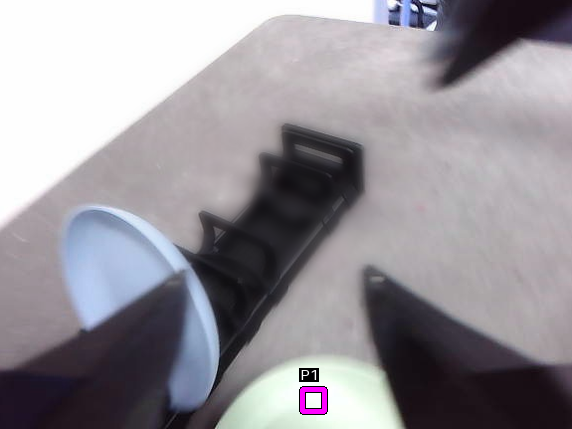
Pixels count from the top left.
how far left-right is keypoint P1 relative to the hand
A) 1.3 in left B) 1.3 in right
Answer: B)
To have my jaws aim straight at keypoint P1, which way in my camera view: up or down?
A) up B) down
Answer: B)
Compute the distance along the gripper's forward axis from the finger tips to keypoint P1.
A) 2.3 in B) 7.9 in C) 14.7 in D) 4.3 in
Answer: B)
